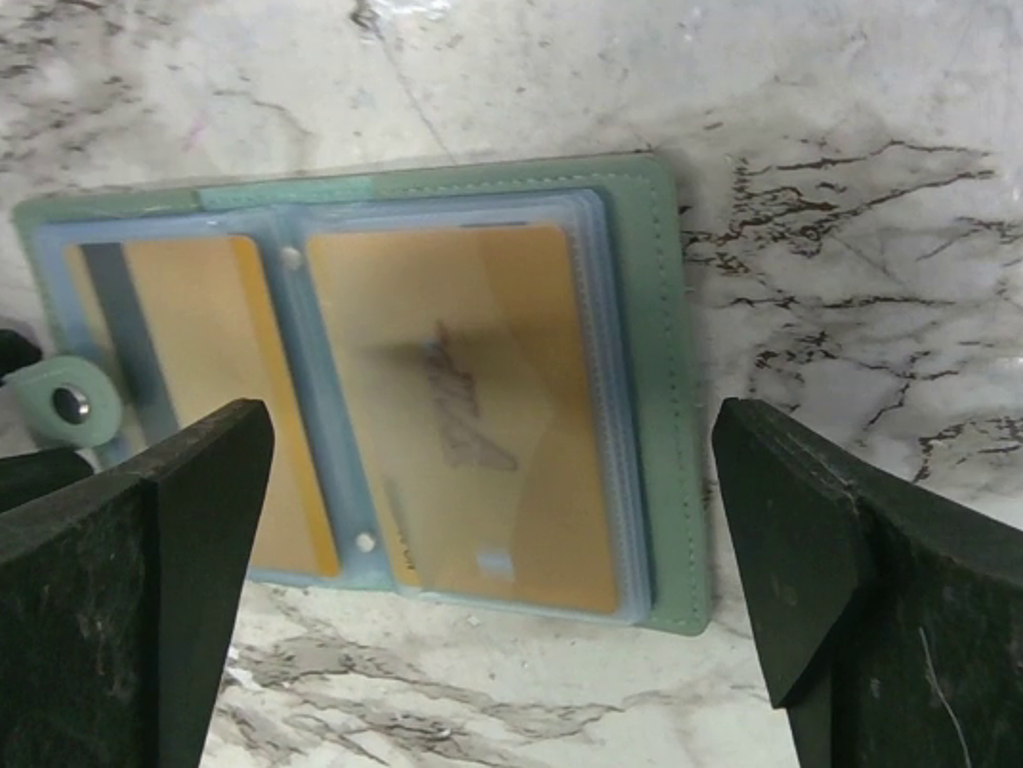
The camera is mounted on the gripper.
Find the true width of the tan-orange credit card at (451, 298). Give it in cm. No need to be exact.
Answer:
5 cm
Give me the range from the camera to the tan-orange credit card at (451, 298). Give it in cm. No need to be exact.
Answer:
17 cm
